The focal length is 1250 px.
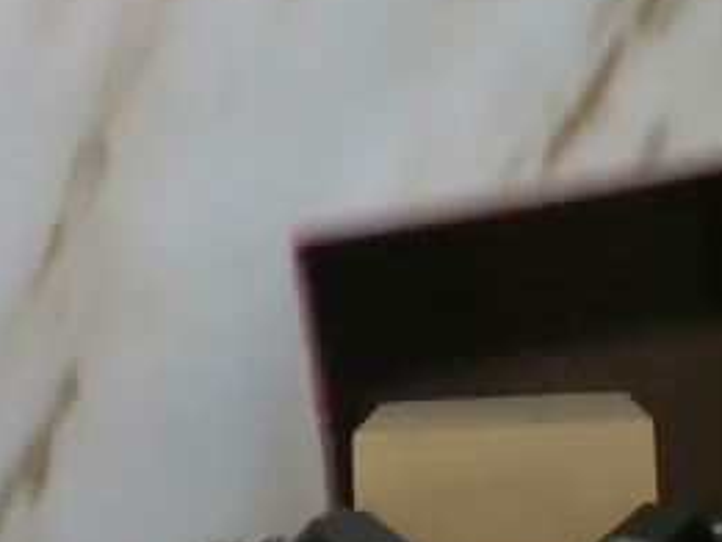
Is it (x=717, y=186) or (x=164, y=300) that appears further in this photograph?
(x=164, y=300)

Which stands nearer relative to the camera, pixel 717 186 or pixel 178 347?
pixel 717 186

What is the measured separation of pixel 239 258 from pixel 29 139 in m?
0.075

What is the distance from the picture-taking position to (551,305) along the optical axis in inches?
14.99

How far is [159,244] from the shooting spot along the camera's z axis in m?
0.399

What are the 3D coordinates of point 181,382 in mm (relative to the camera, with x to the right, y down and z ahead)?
(-54, 34, 397)

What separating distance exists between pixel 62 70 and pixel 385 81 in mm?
101

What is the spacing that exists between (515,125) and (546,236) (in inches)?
1.42

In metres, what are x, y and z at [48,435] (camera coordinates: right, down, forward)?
(-0.094, 0.049, 0.402)

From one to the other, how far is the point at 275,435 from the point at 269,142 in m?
0.090

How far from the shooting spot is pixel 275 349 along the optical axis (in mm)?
394

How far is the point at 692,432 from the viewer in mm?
375

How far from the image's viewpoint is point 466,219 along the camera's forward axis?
1.121ft

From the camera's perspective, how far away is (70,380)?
1.318ft

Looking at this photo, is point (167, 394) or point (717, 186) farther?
point (167, 394)

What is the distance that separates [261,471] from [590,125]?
0.480 ft

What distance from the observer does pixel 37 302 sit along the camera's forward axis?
1.323 ft

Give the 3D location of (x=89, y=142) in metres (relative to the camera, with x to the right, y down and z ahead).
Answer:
(-0.083, -0.040, 0.401)

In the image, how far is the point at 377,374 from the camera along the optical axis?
1.269 ft

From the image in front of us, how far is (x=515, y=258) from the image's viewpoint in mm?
382

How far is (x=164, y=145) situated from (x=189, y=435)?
90 millimetres
